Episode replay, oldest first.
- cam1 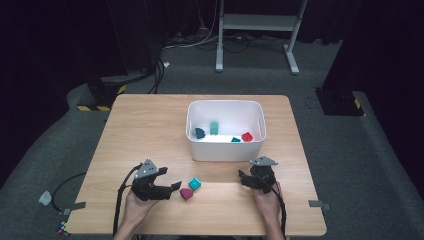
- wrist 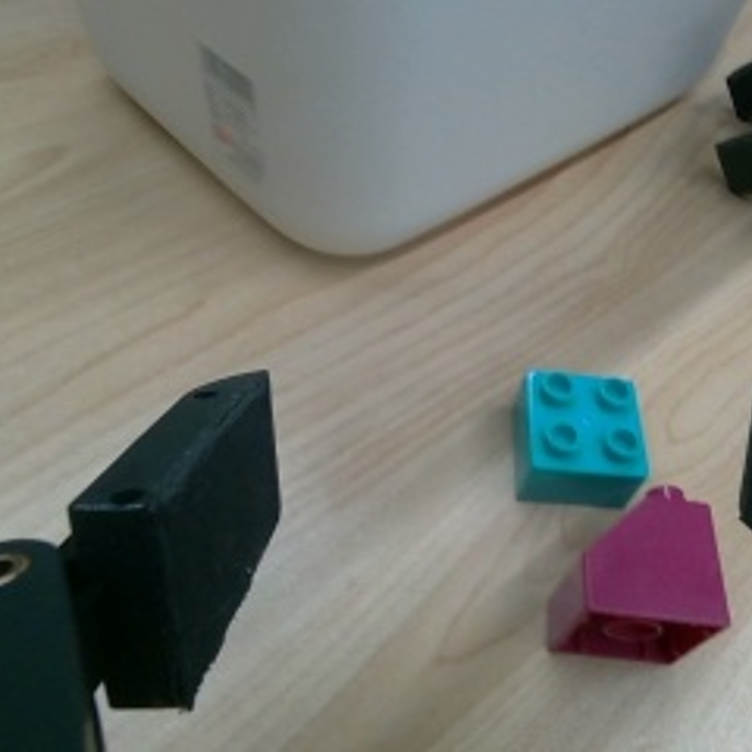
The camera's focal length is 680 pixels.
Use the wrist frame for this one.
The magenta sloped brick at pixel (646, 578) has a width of 0.03 m.
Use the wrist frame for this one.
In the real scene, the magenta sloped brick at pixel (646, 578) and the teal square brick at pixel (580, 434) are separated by 0.04 m, point to point.
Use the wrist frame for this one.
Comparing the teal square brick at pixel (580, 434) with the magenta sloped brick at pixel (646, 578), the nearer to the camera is the magenta sloped brick.
